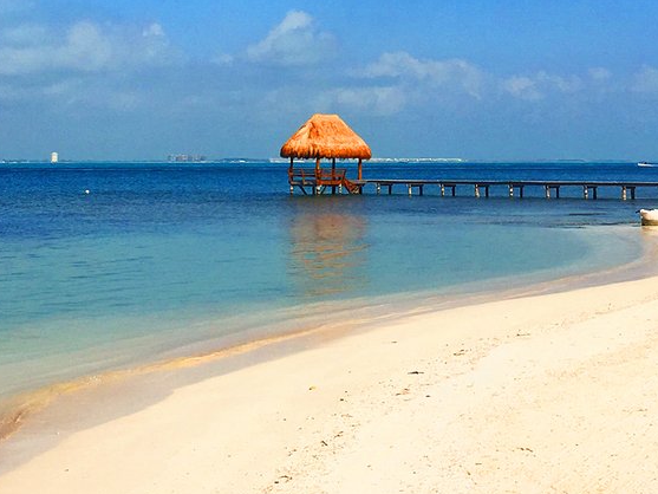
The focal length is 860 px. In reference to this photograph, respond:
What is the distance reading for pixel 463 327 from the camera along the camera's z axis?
9.84 m

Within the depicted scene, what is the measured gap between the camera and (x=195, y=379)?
7963mm

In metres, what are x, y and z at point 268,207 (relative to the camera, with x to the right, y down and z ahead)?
(-2.87, -1.89, 41.19)

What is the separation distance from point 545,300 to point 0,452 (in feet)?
26.2

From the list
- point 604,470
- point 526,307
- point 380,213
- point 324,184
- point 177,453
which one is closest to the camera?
point 604,470

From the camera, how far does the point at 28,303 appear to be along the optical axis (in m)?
12.6

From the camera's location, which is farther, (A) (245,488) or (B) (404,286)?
(B) (404,286)

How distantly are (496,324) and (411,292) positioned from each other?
12.6 ft

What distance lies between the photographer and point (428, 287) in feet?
46.7

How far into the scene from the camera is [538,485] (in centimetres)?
478

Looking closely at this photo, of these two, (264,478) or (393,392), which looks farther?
(393,392)

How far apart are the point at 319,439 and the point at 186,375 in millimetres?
2688

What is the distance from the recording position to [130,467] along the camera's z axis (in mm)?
5580

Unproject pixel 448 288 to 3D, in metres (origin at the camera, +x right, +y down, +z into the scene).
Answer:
(1.95, 0.68, 14.14)

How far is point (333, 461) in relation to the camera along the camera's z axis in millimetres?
5320

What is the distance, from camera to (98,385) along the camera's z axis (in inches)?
309

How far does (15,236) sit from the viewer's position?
24659 millimetres

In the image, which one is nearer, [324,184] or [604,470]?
[604,470]

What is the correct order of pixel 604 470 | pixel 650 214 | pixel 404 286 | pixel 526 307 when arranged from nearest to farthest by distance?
pixel 604 470
pixel 526 307
pixel 404 286
pixel 650 214

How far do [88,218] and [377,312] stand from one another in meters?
24.2

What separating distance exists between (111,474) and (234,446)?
33.5 inches

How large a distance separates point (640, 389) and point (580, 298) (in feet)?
18.6

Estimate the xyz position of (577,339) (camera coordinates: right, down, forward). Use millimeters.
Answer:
(2407, 900, 8415)
